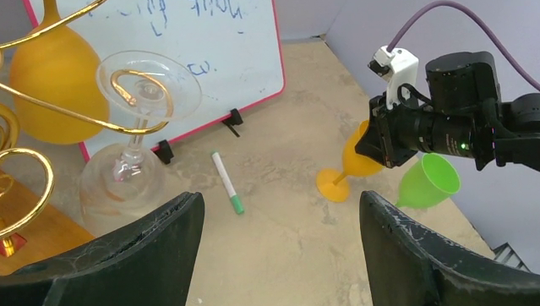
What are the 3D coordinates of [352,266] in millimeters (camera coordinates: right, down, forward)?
(145, 197, 628)

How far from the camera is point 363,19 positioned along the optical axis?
951 mm

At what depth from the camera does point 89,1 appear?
47.4 centimetres

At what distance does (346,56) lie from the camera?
1.029m

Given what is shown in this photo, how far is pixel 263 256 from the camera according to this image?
0.579 m

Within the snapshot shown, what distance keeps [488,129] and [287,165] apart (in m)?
0.390

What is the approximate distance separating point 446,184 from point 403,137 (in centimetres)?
21.2

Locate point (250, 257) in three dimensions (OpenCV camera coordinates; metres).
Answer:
(-0.028, 0.160, 0.569)

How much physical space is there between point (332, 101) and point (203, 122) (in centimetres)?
36.8

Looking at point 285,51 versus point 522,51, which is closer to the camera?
point 522,51

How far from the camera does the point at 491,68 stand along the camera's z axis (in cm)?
34.9

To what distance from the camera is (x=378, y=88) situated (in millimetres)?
960

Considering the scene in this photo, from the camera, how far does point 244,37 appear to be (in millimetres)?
670

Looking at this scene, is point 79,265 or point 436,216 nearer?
point 79,265

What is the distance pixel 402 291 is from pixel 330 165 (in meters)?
0.669

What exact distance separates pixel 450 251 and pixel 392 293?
0.023 meters

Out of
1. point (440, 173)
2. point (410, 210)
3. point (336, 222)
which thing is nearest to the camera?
point (440, 173)

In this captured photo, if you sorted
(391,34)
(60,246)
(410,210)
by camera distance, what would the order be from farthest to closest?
1. (391,34)
2. (410,210)
3. (60,246)

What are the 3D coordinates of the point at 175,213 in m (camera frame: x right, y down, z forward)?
(-0.029, 0.019, 0.118)

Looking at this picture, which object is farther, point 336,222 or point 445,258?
point 336,222

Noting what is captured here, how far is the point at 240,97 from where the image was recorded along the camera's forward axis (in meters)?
0.690

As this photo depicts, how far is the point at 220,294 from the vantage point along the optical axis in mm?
523

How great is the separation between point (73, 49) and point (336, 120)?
2.016ft
